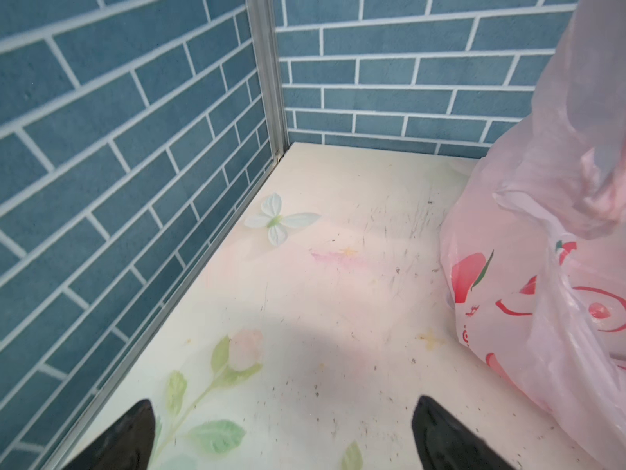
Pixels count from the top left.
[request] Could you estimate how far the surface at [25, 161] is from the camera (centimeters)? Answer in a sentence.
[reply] The surface at [25, 161] is at a depth of 20.3 cm.
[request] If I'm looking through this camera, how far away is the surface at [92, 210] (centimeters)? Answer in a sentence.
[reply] In this image, the depth of the surface at [92, 210] is roughly 26.0 cm.
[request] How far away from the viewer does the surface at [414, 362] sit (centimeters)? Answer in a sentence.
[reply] The surface at [414, 362] has a depth from the camera of 26.9 cm.
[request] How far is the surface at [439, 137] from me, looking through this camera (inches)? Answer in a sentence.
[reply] In camera coordinates, the surface at [439, 137] has a depth of 20.3 in.
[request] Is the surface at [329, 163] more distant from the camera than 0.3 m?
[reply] Yes
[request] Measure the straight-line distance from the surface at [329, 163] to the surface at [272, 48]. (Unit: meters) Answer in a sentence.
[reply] From the surface at [329, 163] to the surface at [272, 48] it is 0.211 m.
